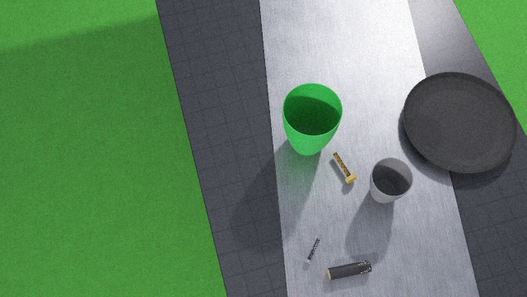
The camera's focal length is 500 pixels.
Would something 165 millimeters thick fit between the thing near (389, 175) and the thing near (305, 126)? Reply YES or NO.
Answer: NO
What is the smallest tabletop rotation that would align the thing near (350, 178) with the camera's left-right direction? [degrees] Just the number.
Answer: 62
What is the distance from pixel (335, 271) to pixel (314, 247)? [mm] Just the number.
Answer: 51
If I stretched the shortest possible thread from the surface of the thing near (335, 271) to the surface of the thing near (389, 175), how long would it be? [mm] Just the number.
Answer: 95
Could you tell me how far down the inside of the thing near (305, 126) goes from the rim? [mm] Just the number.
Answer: 112
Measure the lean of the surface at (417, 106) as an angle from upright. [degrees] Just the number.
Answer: 76
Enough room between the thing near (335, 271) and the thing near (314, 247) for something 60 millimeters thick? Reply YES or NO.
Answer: NO
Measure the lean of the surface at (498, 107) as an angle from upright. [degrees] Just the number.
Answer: 71
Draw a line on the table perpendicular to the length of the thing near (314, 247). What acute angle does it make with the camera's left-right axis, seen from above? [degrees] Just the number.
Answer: 28
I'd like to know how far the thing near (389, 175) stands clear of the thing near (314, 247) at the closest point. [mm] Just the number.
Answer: 110
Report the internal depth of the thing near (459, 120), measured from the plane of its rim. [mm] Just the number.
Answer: 14
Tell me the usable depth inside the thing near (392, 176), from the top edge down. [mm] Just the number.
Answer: 64
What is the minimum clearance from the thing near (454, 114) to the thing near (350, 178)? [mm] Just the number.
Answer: 113
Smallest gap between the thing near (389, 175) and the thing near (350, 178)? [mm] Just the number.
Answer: 24
